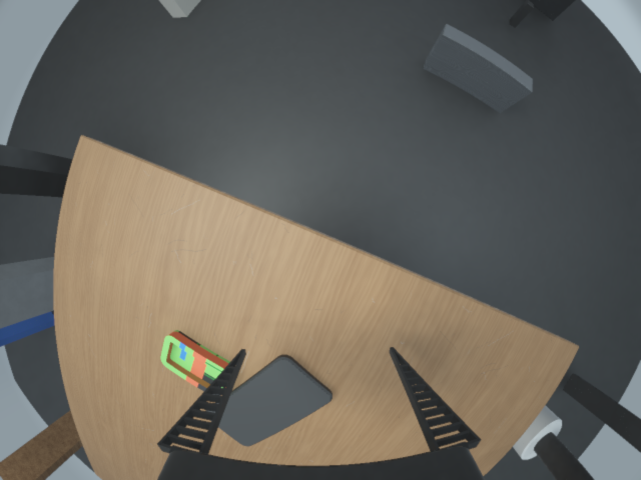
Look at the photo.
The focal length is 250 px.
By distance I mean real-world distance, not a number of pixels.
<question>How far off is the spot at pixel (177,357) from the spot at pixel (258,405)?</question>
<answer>9.7 cm</answer>
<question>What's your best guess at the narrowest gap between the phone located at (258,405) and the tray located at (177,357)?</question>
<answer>0.6 cm</answer>
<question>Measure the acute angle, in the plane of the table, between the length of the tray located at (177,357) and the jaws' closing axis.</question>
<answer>26°</answer>
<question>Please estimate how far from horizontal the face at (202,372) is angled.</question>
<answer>1°</answer>
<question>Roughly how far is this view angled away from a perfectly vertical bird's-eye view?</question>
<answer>4°</answer>
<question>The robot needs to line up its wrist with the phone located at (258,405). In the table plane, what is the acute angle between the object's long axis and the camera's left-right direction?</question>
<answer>44°</answer>
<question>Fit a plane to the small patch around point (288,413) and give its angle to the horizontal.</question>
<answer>0°</answer>
